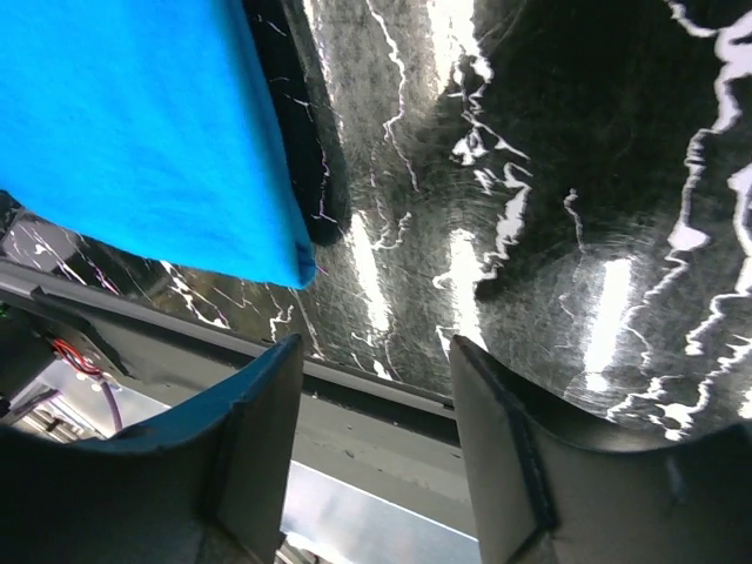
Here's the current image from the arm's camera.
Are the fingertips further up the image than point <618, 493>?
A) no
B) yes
B)

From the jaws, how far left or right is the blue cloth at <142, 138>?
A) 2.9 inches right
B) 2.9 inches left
B)

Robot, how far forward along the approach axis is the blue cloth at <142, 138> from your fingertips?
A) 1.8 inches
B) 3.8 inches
A)

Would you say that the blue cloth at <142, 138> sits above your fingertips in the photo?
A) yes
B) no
A)

